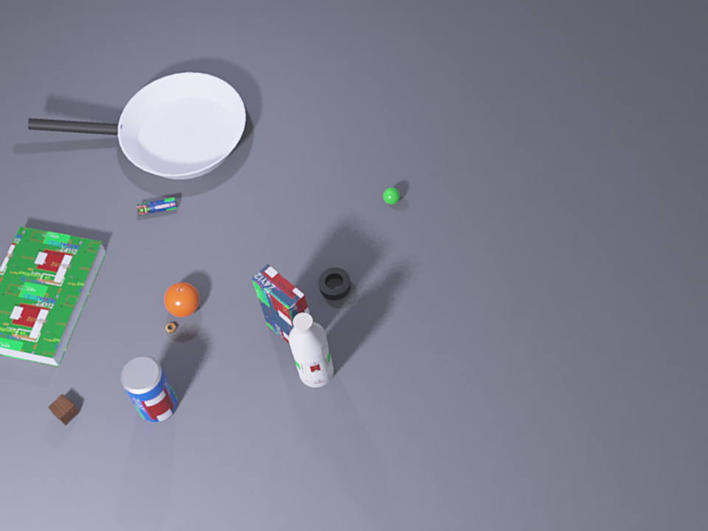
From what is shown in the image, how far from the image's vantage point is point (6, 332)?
2.08 m

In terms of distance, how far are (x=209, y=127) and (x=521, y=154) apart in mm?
588

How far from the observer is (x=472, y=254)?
2114mm

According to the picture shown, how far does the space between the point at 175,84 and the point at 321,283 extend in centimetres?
53.2

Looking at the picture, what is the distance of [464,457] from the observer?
75.83 inches

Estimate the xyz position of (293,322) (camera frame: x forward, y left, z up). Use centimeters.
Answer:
(187.6, 9.3, -8.8)

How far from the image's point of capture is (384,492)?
1909 mm

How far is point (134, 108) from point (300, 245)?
17.41 inches

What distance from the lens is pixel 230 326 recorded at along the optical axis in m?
2.09

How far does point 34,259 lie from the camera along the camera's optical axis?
7.066 feet

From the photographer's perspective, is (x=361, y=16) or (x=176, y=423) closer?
(x=176, y=423)

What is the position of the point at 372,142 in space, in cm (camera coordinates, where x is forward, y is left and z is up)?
(225.7, -3.5, 22.8)

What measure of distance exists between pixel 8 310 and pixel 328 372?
0.58m

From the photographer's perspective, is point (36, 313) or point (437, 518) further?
point (36, 313)

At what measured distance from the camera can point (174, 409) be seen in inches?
79.02

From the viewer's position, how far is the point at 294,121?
2.30 metres

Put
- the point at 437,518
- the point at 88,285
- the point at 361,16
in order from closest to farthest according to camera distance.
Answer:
the point at 437,518, the point at 88,285, the point at 361,16

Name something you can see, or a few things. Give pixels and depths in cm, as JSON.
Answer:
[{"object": "ball", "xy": [391, 195], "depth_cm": 216.0}, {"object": "bottle", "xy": [310, 351], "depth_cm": 190.5}]
